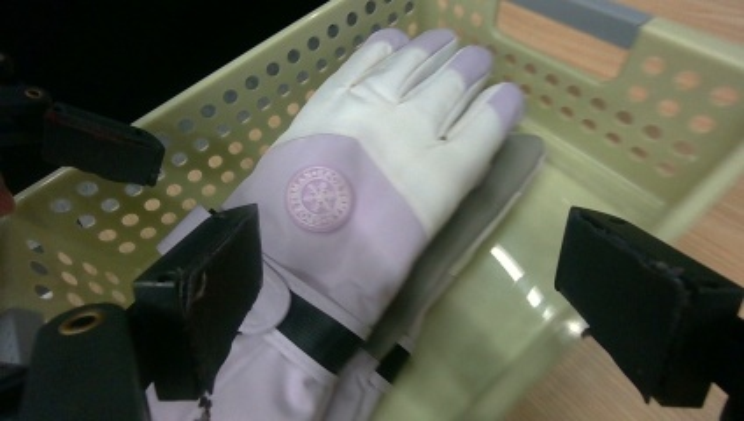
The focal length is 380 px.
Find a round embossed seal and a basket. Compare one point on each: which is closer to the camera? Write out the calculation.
Round embossed seal: pixel (318, 188), depth: about 16.7 cm
Basket: pixel (644, 162), depth: about 20.0 cm
Comparison: 16.7 < 20.0
Answer: round embossed seal
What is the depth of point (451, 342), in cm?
18.9
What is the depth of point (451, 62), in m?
0.202
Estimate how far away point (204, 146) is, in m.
0.225
